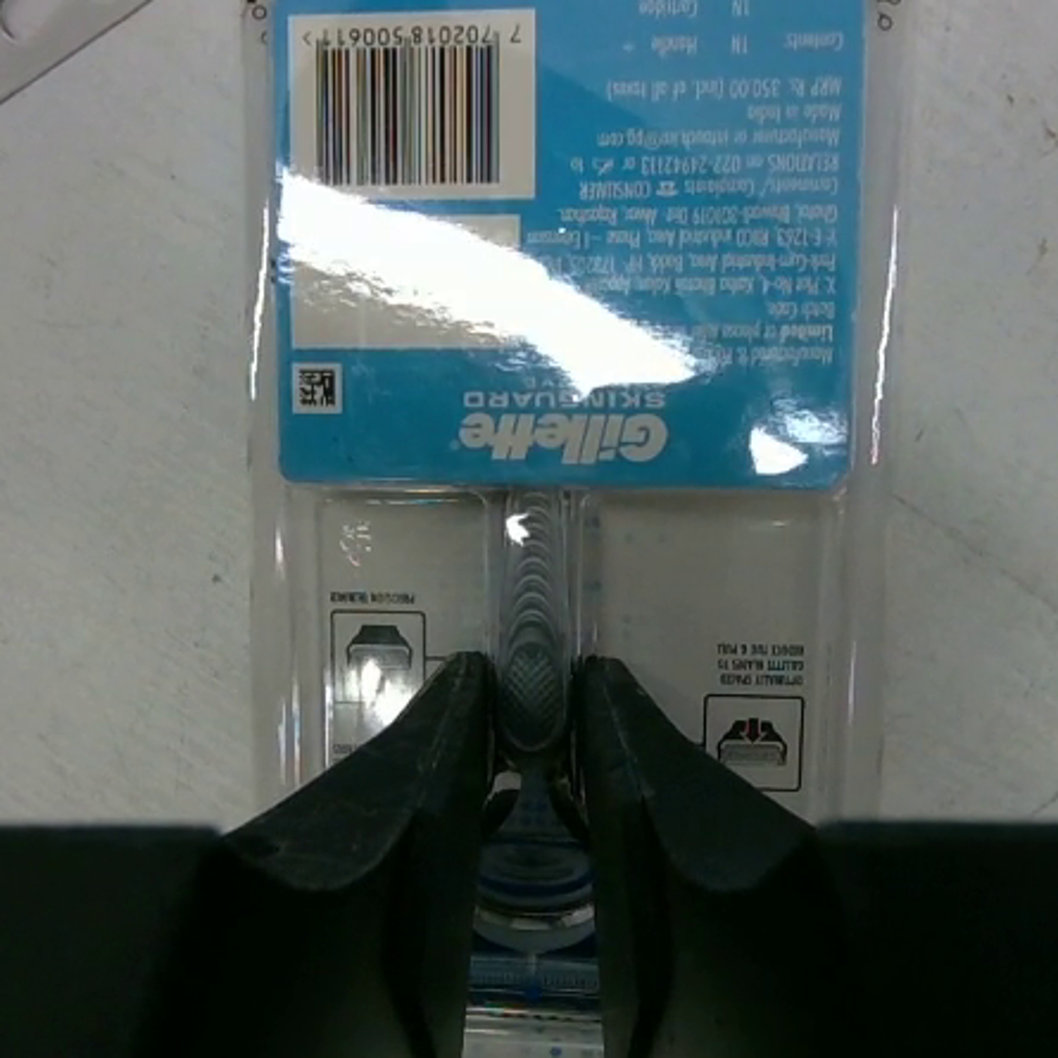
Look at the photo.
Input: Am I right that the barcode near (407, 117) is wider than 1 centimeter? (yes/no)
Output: yes
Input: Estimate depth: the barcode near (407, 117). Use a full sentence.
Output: The camera is separated from the barcode near (407, 117) by 12.6 centimeters.
